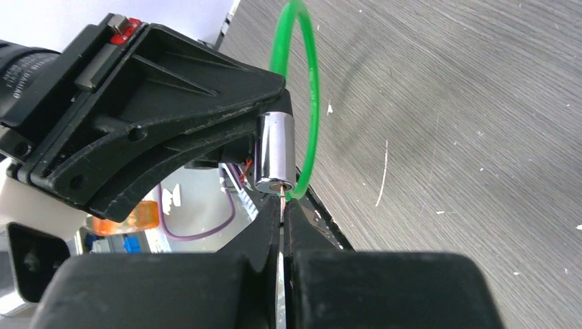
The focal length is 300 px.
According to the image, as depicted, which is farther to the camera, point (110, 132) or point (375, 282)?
point (110, 132)

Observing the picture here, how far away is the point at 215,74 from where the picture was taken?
0.531 ft

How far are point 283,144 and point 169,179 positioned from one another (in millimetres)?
694

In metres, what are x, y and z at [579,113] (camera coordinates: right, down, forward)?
(0.228, -0.043, 0.229)

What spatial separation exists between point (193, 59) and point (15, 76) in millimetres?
86

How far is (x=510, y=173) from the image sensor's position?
260mm

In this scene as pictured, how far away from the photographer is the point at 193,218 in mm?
684

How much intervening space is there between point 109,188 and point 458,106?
0.995ft

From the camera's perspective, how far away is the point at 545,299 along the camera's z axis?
0.24 metres

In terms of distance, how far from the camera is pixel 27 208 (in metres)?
0.14

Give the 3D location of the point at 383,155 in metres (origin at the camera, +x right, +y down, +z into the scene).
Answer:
(0.113, -0.015, 0.349)

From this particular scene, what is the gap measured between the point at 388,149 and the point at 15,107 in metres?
0.32

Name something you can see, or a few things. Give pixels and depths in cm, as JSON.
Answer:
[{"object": "slim metal key", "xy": [283, 200], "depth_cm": 13.7}]

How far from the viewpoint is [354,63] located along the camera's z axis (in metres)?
0.38

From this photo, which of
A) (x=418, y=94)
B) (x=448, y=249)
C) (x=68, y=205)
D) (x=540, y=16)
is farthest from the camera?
(x=418, y=94)

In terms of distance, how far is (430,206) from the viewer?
1.016ft

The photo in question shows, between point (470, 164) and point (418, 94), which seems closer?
point (470, 164)

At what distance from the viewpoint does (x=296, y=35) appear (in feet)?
1.49
